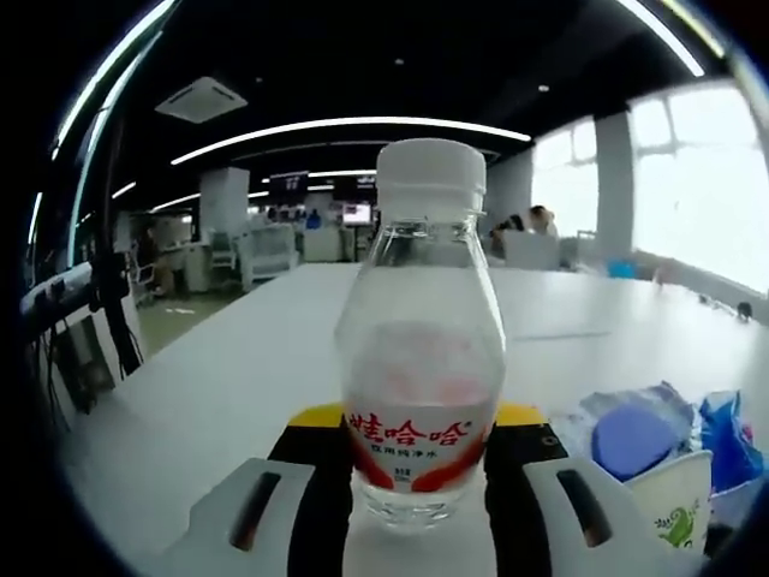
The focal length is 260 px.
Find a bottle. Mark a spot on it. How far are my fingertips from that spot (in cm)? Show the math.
Where the fingertips would meet: at (404, 395), depth ≈ 12.4 cm
Bottle: at (421, 333), depth ≈ 6.2 cm
Ahead = object depth − fingertip depth = 6.2 − 12.4 = -6.2 cm
Right of the fingertips ≈ 0.5 cm
Down from the fingertips ≈ -4.2 cm
Distance = √(ahead² + right² + down²) = √((-6.2)² + 0.5² + (-4.2)²) = 7.5 cm
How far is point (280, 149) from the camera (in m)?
4.126
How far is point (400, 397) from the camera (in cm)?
6.0
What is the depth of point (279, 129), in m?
3.152
